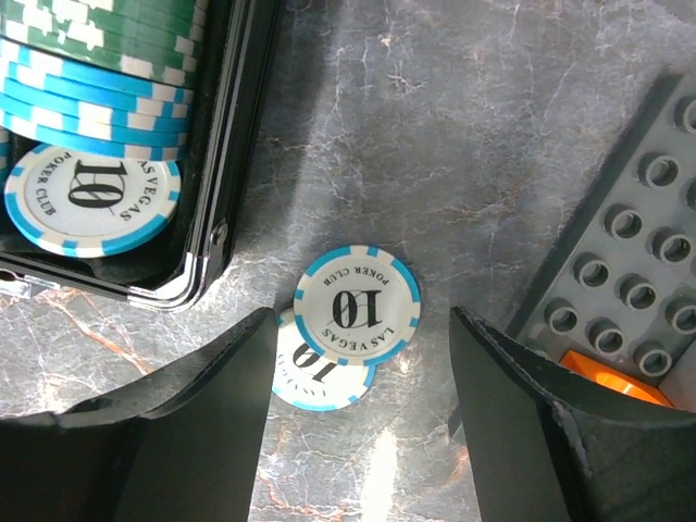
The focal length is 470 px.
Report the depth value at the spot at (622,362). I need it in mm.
The camera is 140 millimetres from the spot at (622,362).
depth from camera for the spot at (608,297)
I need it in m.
Somewhere near 0.135 metres.
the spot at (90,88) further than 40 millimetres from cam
Yep
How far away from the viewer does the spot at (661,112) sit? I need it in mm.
It's 118 millimetres away.
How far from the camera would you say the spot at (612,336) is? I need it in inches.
Its depth is about 5.5 inches.
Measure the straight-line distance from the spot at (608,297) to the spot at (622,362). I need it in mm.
Looks like 23 millimetres.
